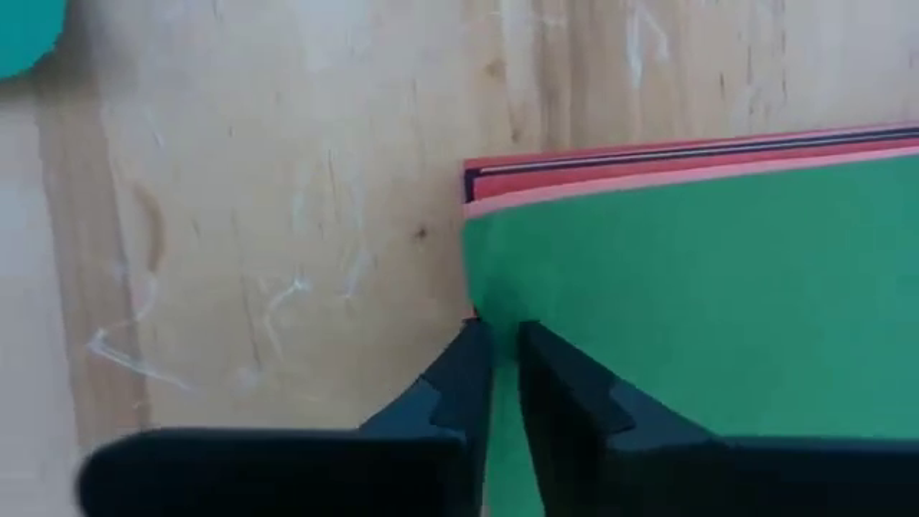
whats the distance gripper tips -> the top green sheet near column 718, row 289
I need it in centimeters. approx. 5.2 centimeters
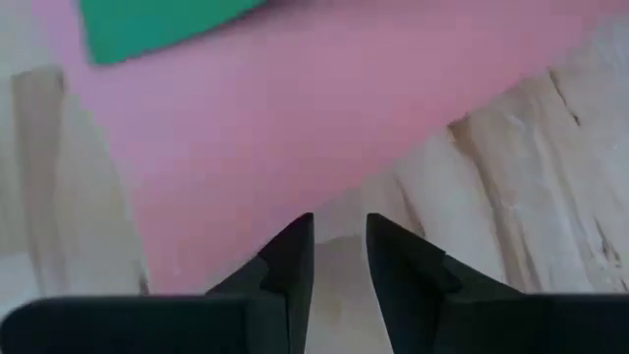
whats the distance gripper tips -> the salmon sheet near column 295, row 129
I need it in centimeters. approx. 4.6 centimeters
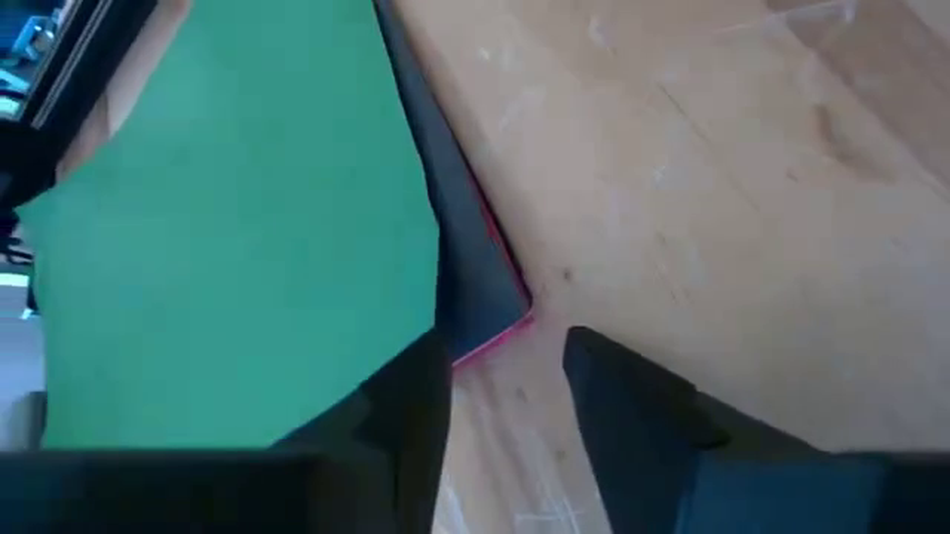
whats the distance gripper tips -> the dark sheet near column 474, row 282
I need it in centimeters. approx. 2.8 centimeters
